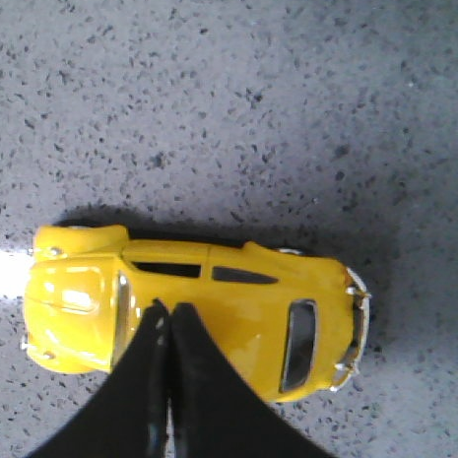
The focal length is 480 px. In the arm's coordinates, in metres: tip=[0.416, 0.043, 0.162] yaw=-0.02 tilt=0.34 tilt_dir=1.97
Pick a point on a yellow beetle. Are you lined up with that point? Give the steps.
Yellow beetle: pixel (286, 314)
Where the gripper would land: (191, 294)
Offset right in the picture ≈ 0.029 m
Offset up in the picture ≈ 0.003 m
Picture right, in the arm's axes = (cos(yaw), sin(yaw)) = (cos(-0.02), sin(-0.02)) = (1.000, -0.020)
Picture up, in the arm's axes = (-sin(yaw), cos(yaw)) = (0.020, 1.000)
Move = offset right × picture right + offset up × picture up = 0.029 × (1.000, -0.020) + 0.003 × (0.020, 1.000) = (0.029, 0.002) m
New position = tip + move = (0.416, 0.043) + (0.029, 0.002) = (0.445, 0.045) m
Length of the move = √(0.029² + 0.002²) = 0.029 m
Lined up (within 0.02 m)? 0.029 ≥ 0.02, so no
